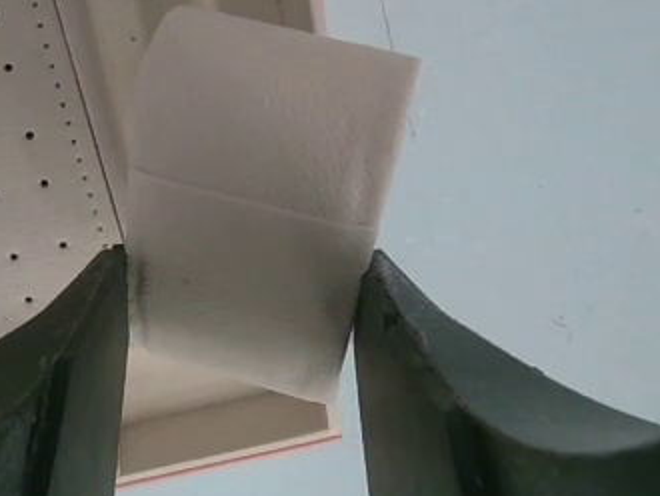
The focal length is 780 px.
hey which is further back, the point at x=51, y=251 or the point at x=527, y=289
The point at x=527, y=289.
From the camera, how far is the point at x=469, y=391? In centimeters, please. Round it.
9 cm.
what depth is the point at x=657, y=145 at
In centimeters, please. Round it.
30 cm.
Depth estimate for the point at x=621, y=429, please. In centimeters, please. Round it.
8 cm.
